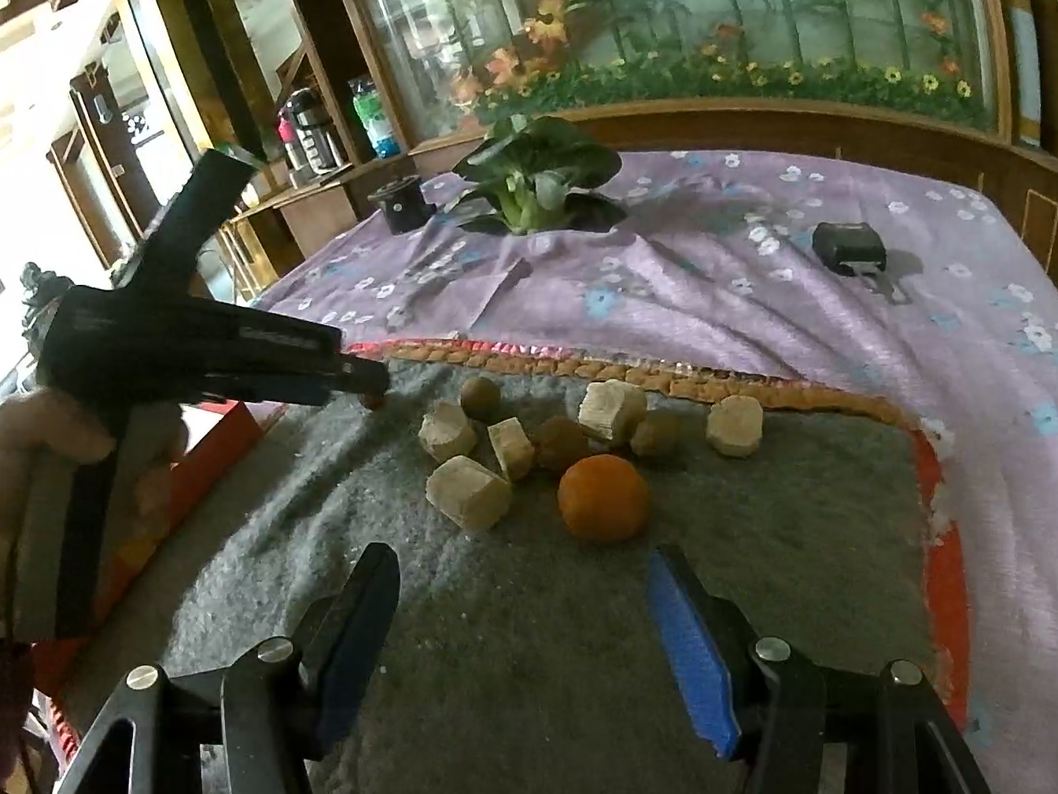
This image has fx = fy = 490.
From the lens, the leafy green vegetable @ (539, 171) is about 38 centimetres away.
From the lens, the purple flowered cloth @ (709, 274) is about 31 centimetres away.
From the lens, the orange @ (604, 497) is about 17 centimetres away.
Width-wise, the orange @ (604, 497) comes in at 3 centimetres.
